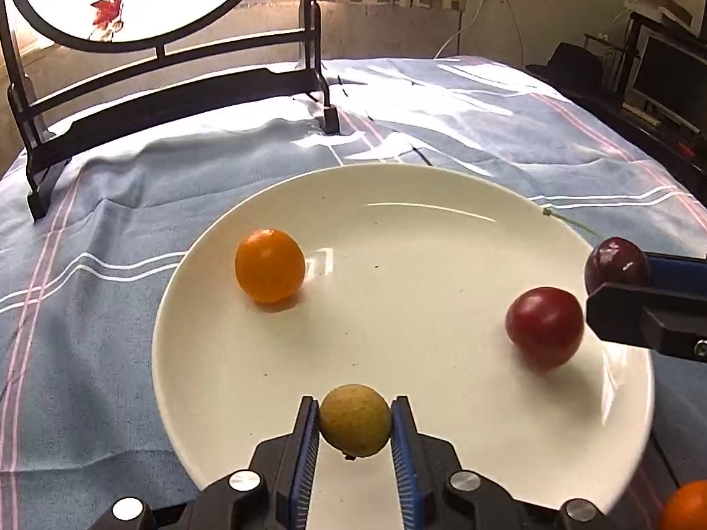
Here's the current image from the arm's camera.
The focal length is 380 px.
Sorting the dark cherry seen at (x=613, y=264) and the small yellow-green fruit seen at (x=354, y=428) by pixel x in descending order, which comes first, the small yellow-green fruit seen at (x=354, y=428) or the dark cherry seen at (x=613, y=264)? the dark cherry
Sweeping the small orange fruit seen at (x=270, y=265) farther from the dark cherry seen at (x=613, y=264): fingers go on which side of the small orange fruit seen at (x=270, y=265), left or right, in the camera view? right
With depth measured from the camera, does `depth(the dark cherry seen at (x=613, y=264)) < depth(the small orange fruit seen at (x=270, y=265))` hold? yes
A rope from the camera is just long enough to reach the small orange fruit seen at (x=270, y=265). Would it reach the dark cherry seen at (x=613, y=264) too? yes
